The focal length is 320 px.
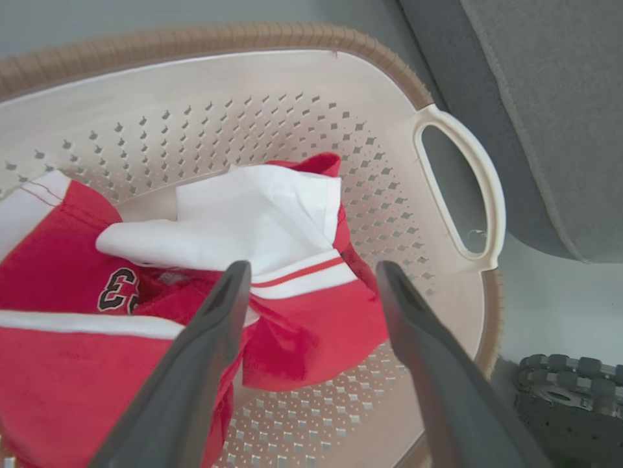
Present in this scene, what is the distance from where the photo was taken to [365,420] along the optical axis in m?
0.190

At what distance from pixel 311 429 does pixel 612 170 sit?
32.3 centimetres

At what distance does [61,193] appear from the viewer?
6.13 inches

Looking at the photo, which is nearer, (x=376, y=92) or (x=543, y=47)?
(x=376, y=92)

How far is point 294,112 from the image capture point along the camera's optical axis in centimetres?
20.0

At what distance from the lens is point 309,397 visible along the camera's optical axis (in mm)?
226

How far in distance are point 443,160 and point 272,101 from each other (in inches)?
11.69

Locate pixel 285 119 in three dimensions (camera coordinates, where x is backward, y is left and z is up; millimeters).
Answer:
(-207, 17, 76)

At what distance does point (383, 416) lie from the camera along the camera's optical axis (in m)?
0.187

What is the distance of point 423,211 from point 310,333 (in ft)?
0.375

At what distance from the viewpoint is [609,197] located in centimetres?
27.1

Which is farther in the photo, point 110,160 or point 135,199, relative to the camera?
point 135,199

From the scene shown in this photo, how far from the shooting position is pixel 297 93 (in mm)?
187

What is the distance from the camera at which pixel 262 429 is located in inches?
8.50

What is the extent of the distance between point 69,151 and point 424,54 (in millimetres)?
365

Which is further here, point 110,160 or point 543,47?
point 543,47

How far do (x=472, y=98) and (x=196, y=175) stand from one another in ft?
0.960

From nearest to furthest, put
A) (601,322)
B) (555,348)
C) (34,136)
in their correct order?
1. (34,136)
2. (555,348)
3. (601,322)

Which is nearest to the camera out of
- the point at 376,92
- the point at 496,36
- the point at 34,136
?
the point at 34,136

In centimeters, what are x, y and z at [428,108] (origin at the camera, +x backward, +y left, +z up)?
(-17.9, -6.8, 7.3)

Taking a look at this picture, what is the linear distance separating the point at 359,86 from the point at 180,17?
0.669 ft

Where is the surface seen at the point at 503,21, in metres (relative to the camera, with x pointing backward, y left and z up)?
(-0.265, -0.172, 0.191)

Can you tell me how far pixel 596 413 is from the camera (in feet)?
1.010
